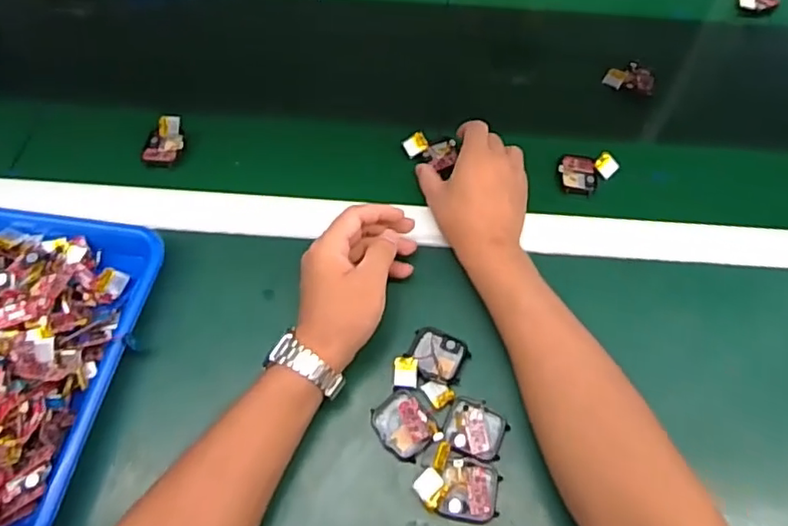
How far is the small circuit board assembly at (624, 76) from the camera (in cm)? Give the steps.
Edges: (603, 76), (654, 84)
Real span ≈ 5.9 cm
Span in pixels = √((654 - 603)² + (84 - 76)²) = 52 px
Focal length ≈ 600 px
Distance = focal length × real span / span in pixels = 600 × 5.9 / 52 = 68.1 cm
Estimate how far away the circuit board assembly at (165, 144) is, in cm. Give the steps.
Edges: (178, 116), (154, 166)
Real span ≈ 5.5 cm
Span in pixels = √((178 - 154)² + (166 - 116)²) = 55 px
Distance = focal length × real span / span in pixels = 600 × 5.5 / 55 = 60.0 cm
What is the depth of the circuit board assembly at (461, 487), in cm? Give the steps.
Edges: (419, 473), (497, 514)
Real span ≈ 6.3 cm
Span in pixels = √((497 - 419)² + (514 - 473)²) = 88 px
Distance = focal length × real span / span in pixels = 600 × 6.3 / 88 = 43.0 cm
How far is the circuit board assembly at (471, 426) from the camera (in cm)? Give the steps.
Edges: (445, 419), (503, 440)
Real span ≈ 4.6 cm
Span in pixels = √((503 - 445)² + (440 - 419)²) = 62 px
Distance = focal length × real span / span in pixels = 600 × 4.6 / 62 = 44.5 cm
